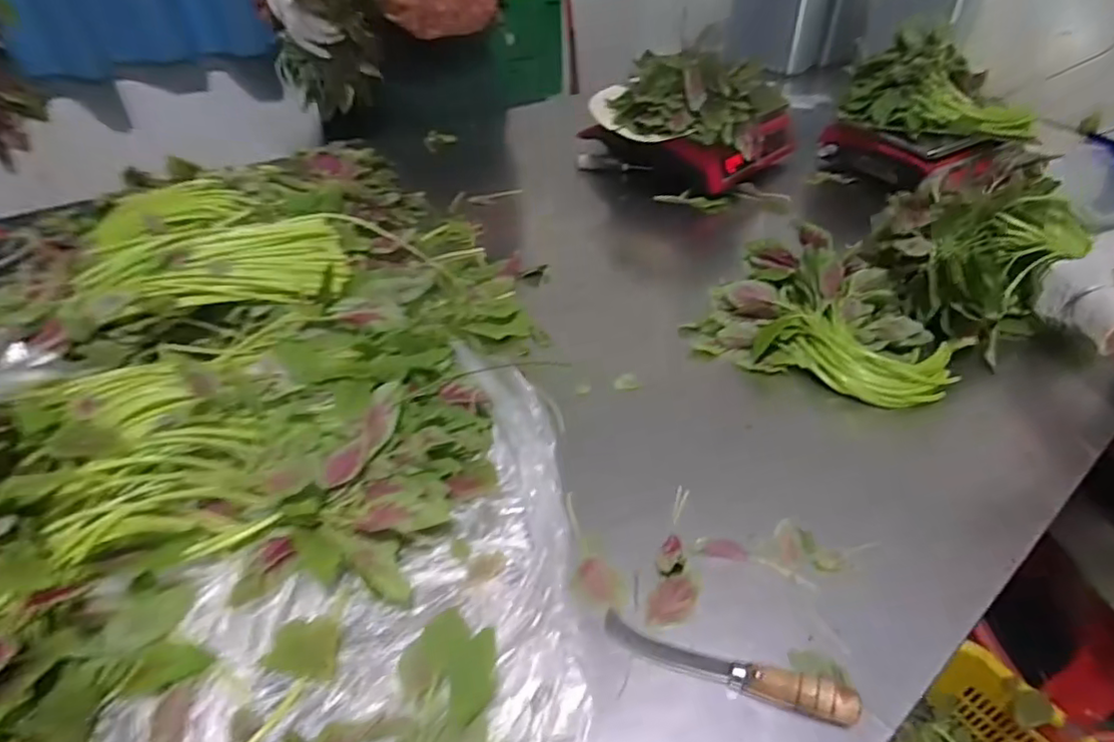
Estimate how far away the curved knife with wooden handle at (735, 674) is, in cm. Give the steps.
Edge pixels: (604, 625), (862, 712)
Actual size: about 21.2 cm
Size in the image = sqrt((862 - 604)^2 + (712 - 625)^2) = 272 px
Focal length: about 610 px
Depth = focal length * actual size / size in the image = 610 * 21.2 / 272 = 47.5 cm
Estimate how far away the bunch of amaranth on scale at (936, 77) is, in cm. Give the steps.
Edge pixels: (838, 111), (1034, 115)
Actual size: about 35.8 cm
Size in the image = sqrt((1034 - 838)^2 + (115 - 111)^2) = 196 px
Depth = focal length * actual size / size in the image = 610 * 35.8 / 196 = 111.4 cm
